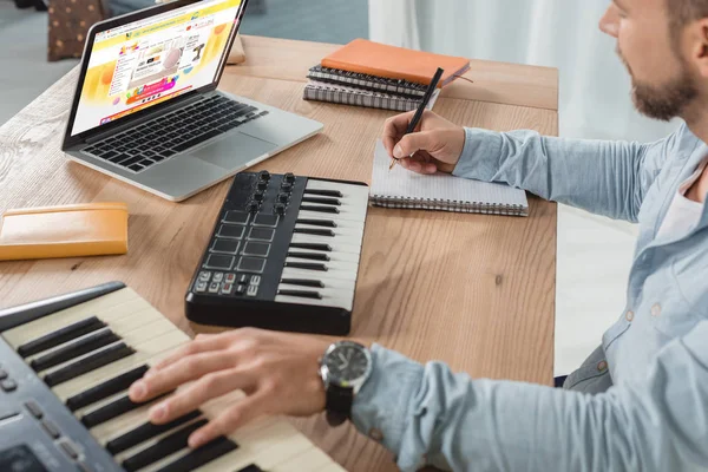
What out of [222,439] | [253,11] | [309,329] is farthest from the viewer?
[253,11]

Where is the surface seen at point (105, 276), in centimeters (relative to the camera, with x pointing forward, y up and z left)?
(95, -5, 30)

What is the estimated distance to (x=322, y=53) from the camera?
1.63 m

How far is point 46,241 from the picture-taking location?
97 centimetres

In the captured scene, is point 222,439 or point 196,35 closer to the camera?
point 222,439

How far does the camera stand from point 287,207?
1.04m

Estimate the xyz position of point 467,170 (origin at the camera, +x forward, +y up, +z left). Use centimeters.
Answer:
(121, 10, -17)

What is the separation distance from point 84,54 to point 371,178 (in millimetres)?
445

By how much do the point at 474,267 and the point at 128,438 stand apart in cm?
51

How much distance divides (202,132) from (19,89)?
2184 mm

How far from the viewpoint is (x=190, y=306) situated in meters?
0.87

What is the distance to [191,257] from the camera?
1.00m

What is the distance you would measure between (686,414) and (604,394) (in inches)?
3.1

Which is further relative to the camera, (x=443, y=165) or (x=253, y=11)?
(x=253, y=11)

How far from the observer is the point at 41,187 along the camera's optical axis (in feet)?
3.67

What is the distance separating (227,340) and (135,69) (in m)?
0.59

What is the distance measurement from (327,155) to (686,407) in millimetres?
703

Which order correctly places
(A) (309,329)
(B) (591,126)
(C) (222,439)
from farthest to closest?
(B) (591,126) → (A) (309,329) → (C) (222,439)

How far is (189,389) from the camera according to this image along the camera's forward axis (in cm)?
70

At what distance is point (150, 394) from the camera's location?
2.33 ft

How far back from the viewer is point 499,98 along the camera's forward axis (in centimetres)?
151

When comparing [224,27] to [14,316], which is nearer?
[14,316]

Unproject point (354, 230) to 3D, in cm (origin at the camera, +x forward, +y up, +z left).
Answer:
(101, 1, 0)
